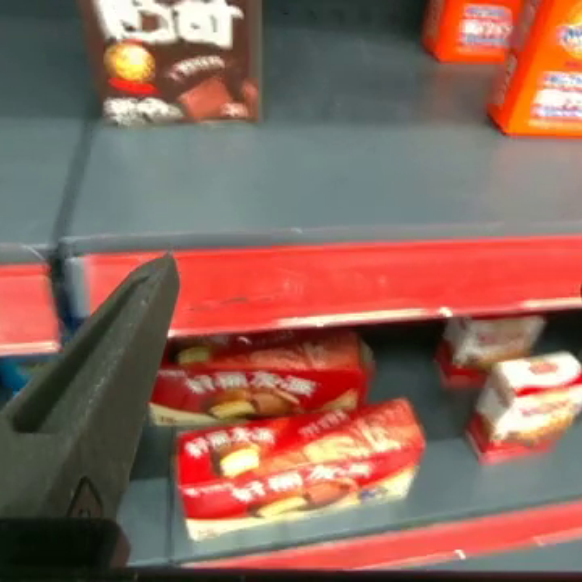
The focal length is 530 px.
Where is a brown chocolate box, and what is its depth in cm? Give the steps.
Location: (175, 49)
Endpoints: (91, 63), (259, 63)
Apparent size = 259 - 91 = 168 px
Physical size ~ 9.1 cm
Depth = focal length * physical size / apparent size = 530 * 9.1 / 168 = 28.7 cm
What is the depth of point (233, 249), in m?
0.247
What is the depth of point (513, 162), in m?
0.321
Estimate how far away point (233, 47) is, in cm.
29.2
